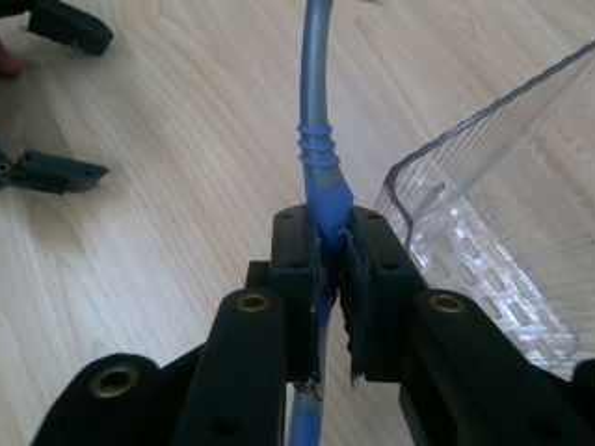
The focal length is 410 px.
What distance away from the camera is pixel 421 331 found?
0.069 meters

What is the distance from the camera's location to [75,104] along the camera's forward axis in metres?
0.238

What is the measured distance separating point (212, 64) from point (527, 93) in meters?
0.186

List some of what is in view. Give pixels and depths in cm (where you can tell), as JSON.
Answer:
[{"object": "blue toothbrush", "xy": [315, 140], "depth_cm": 8.7}, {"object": "clear plastic container", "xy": [545, 212]}]

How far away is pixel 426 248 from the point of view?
21.7 centimetres

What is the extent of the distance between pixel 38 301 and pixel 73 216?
0.157 feet

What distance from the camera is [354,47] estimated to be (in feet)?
0.835

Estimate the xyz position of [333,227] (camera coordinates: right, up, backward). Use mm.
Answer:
(9, -1, -96)

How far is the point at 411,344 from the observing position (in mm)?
76

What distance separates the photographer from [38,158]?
0.610 ft

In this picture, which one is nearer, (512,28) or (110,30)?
(110,30)

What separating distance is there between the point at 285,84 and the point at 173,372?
21.1 centimetres

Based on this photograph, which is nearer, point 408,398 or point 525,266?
point 408,398

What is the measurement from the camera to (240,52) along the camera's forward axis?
9.89 inches

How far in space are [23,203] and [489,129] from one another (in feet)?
0.762

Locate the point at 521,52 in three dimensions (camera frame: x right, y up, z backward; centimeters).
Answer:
(14.1, 10.7, -25.6)

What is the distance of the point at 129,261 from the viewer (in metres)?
0.212

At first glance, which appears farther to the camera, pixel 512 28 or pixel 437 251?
pixel 512 28
